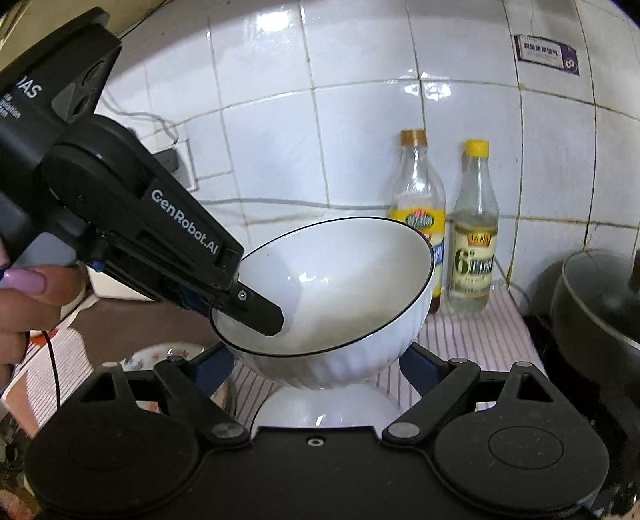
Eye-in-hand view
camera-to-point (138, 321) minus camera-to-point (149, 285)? 34.2 cm.
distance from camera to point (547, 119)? 29.2 cm.
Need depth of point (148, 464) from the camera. 4.1 cm.
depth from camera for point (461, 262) 37.9 cm.
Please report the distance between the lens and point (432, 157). 37.6 cm.
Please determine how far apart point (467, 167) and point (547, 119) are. 17.0 cm.
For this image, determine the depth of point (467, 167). 34.5 cm.
